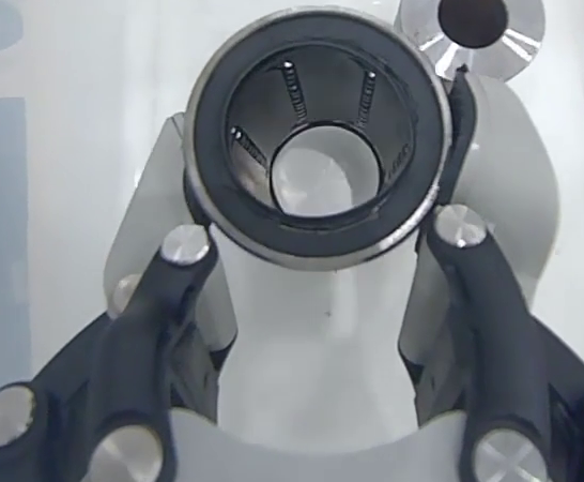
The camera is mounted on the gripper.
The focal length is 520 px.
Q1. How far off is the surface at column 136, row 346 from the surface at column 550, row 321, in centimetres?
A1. 14.0

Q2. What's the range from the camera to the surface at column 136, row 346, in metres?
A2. 0.078

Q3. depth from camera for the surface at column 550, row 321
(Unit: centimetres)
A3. 17.0

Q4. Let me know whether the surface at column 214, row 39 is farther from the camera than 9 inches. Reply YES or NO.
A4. NO

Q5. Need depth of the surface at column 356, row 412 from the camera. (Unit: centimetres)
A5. 17.7

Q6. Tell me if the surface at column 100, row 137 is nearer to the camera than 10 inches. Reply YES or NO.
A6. YES

